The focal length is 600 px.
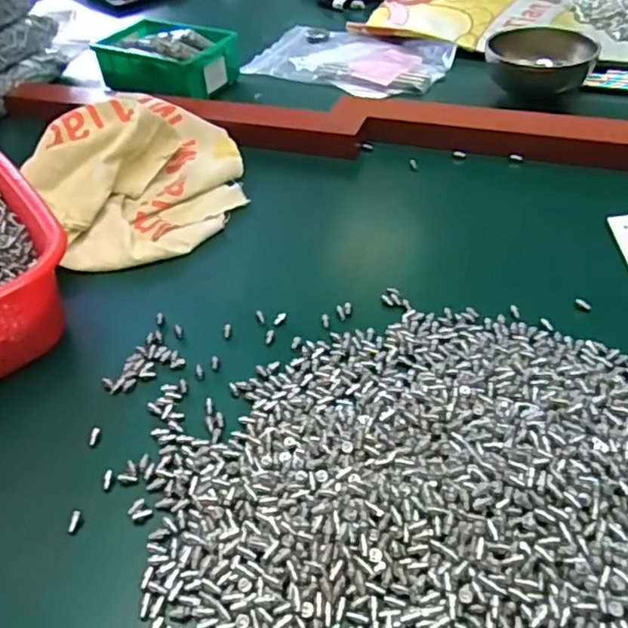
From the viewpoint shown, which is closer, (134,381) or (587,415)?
(587,415)

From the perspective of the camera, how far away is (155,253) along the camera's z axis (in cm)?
45.9

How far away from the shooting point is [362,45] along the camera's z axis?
2.439 feet

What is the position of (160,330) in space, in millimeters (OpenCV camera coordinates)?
(-103, 11, 401)

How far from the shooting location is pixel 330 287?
0.424 m

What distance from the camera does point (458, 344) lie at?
0.375 meters

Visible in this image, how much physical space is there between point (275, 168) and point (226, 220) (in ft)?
0.282

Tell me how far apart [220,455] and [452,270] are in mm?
215

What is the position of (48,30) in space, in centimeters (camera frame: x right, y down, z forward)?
(-32.0, -34.2, 72.3)

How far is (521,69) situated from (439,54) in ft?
0.442

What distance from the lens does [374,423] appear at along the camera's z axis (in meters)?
0.325

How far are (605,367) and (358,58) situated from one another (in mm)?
497

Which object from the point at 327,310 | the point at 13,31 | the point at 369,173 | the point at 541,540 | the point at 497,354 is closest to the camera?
the point at 541,540

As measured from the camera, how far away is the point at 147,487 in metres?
0.314

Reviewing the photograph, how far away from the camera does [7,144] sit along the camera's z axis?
679 millimetres

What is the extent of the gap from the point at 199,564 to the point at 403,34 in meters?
0.676

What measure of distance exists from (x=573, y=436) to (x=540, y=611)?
9.0cm

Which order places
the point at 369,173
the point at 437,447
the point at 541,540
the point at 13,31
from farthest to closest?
the point at 13,31 > the point at 369,173 > the point at 437,447 > the point at 541,540

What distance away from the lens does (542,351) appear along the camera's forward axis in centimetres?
36.4

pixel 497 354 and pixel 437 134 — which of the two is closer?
pixel 497 354

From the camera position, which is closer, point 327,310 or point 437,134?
point 327,310

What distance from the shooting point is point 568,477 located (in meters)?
0.289

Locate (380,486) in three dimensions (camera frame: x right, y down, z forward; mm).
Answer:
(33, 84, 293)
